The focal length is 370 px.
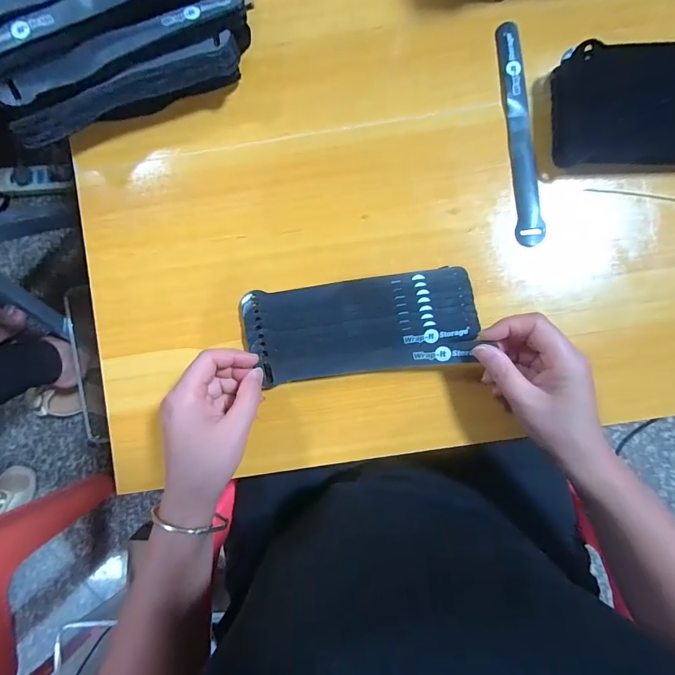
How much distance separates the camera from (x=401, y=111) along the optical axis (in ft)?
1.18

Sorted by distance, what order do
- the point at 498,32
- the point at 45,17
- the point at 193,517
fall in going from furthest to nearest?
the point at 498,32, the point at 45,17, the point at 193,517

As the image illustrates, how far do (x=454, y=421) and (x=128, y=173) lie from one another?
37.8 centimetres

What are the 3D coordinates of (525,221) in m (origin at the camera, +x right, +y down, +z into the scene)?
(0.172, -0.106, 0.340)

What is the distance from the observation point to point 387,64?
1.194 feet

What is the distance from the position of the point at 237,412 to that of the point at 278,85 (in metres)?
0.31

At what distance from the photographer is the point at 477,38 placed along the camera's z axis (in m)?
0.35

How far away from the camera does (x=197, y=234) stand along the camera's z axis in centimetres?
35.0

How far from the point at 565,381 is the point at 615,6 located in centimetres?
38.3

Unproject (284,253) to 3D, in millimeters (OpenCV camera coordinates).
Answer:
(-48, -76, 342)

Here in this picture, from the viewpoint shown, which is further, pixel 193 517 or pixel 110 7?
pixel 110 7

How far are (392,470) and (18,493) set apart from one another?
0.92 m

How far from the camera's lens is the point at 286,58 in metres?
0.37

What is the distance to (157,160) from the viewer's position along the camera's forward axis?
0.36 metres

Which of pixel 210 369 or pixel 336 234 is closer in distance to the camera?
pixel 210 369

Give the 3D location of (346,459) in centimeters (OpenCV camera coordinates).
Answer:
(0.9, 11.1, 34.2)

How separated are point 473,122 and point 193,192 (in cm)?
26.8

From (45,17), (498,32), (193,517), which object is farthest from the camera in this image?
(498,32)

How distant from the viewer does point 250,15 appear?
1.201 feet

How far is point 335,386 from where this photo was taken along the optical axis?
13.38 inches

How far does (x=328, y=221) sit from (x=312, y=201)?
23mm

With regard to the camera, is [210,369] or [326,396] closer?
[210,369]

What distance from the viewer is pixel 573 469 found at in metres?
0.27
